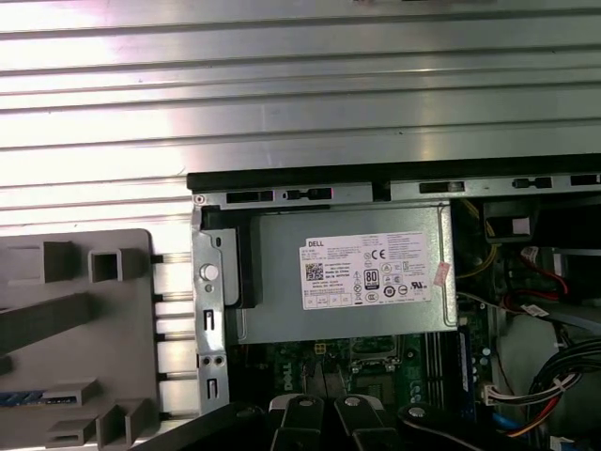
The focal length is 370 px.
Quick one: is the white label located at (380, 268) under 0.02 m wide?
no
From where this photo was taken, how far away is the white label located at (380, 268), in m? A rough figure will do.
around 0.22 m
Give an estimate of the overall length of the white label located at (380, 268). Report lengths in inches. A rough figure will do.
around 3 in
